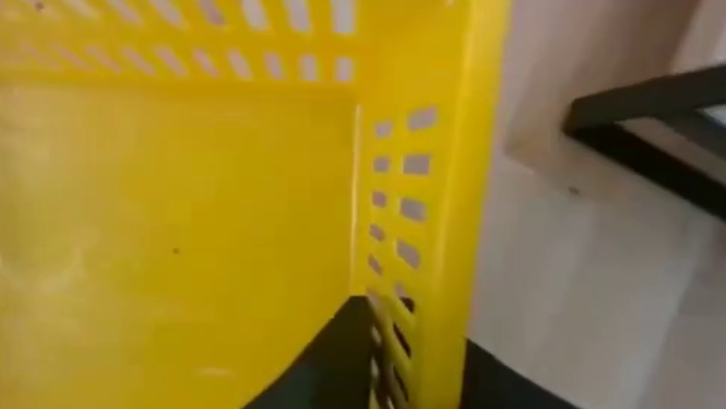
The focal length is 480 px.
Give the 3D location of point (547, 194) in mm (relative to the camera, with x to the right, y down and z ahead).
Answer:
(60, -3, 161)

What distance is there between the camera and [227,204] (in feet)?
0.448

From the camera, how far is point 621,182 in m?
0.168

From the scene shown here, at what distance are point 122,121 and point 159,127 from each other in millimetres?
10

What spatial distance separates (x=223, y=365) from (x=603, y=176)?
138mm

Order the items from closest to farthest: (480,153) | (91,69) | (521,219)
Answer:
(480,153)
(91,69)
(521,219)

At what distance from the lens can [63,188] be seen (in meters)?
0.130

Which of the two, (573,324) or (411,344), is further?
(573,324)

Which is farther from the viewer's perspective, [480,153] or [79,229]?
[79,229]

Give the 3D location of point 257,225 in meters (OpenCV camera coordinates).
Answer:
(-0.031, 0.006, 0.138)

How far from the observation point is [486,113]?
67mm

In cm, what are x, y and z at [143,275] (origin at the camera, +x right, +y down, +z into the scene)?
(-6.4, 2.1, 13.5)

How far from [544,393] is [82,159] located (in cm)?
12.8

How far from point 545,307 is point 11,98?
6.83 inches

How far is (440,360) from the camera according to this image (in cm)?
6.8

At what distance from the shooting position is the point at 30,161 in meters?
0.128

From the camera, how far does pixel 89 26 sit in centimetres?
10.5

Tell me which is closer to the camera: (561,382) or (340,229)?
(340,229)

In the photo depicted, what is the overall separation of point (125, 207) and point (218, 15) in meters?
0.064

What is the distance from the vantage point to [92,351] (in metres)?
0.135

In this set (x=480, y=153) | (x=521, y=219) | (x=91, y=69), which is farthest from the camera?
(x=521, y=219)

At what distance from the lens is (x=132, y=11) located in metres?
0.100

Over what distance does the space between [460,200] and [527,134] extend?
0.099 meters
